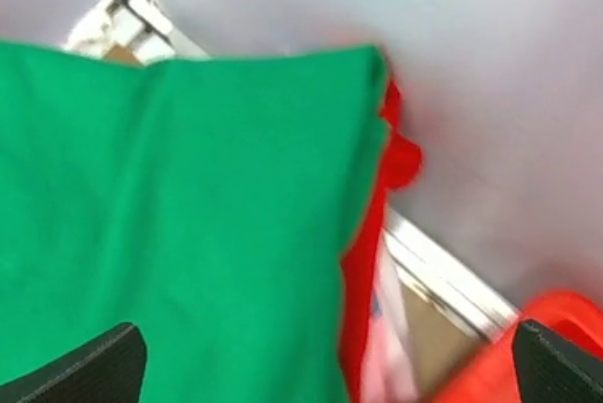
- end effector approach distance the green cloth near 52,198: 13 cm.
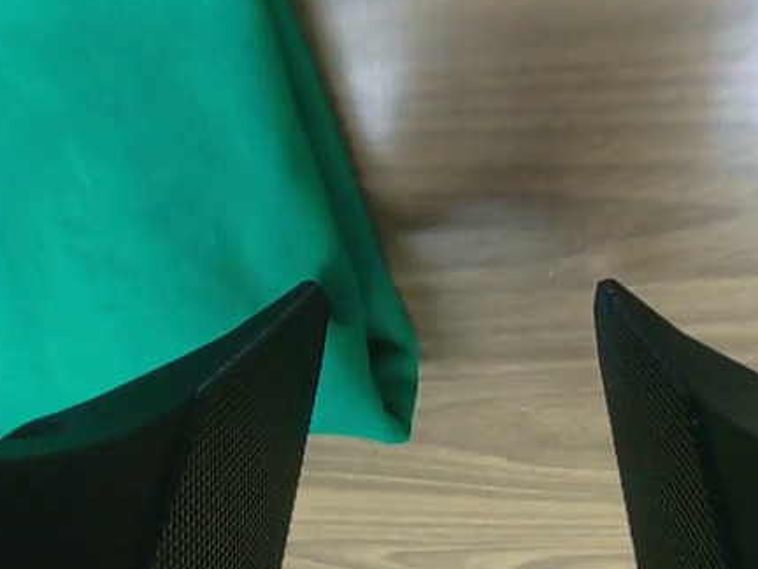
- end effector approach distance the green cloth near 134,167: 2 cm.
